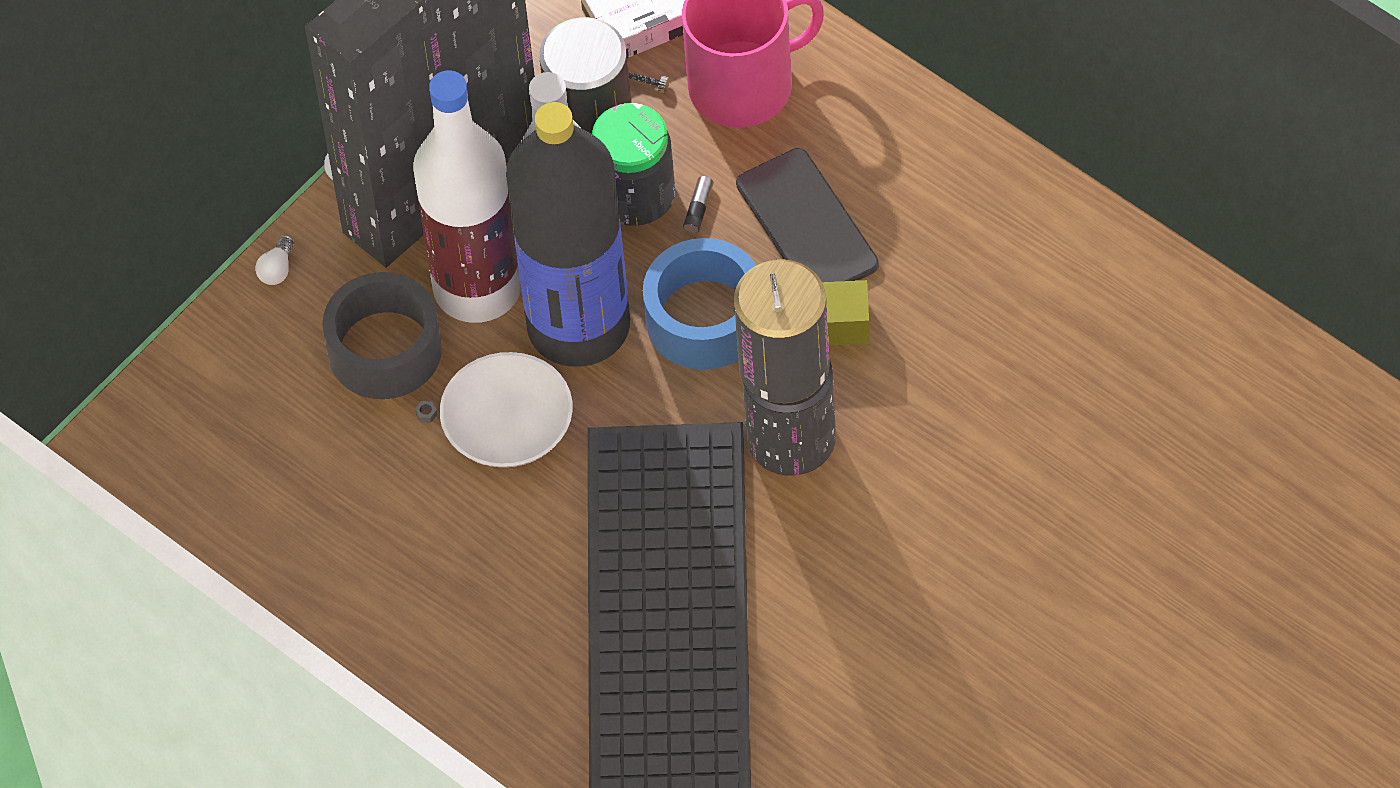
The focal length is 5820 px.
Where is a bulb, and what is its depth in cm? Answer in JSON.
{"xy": [275, 262], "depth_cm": 493.5}
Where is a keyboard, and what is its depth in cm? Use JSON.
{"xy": [667, 607], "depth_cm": 476.0}
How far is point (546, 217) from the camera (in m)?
4.70
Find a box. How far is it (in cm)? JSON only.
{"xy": [394, 103], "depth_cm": 479.1}
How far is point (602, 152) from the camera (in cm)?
471.4
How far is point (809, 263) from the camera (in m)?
4.93
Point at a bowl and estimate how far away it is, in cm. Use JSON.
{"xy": [506, 409], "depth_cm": 487.7}
